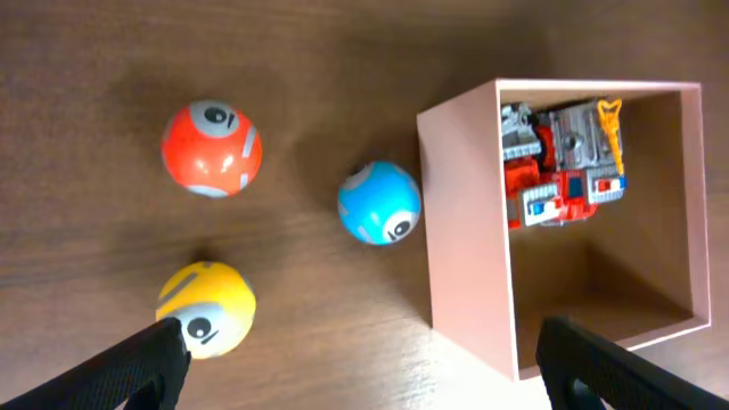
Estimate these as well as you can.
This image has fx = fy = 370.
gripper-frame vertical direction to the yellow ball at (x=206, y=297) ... Down.
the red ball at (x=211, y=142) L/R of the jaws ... Left.
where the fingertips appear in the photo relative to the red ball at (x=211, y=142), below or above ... Below.
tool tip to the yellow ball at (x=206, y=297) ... 14.8 cm.
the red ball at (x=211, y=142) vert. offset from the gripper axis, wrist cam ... Up 1.2 cm.
